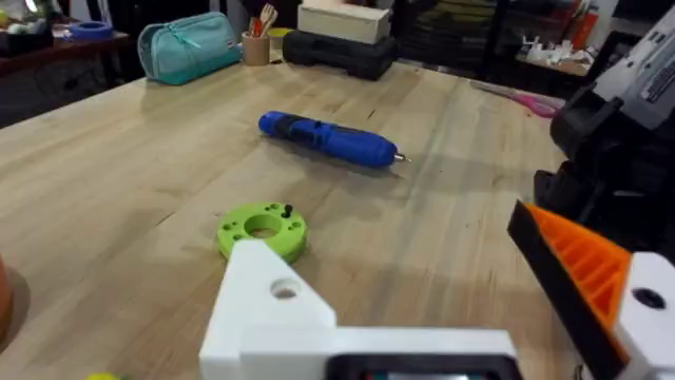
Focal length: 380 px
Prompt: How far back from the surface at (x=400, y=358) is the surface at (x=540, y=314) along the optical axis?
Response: About 26.9 centimetres

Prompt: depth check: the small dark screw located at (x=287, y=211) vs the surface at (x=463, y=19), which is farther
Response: The surface at (x=463, y=19)

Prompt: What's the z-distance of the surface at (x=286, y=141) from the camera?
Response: About 56.6 centimetres

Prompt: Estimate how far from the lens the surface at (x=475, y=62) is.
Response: About 206.9 centimetres

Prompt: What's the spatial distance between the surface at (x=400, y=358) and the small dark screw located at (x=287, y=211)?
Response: About 32.9 centimetres

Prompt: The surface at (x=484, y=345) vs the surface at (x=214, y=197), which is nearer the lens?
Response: The surface at (x=484, y=345)

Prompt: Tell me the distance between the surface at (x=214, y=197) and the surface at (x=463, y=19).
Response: About 199.3 centimetres

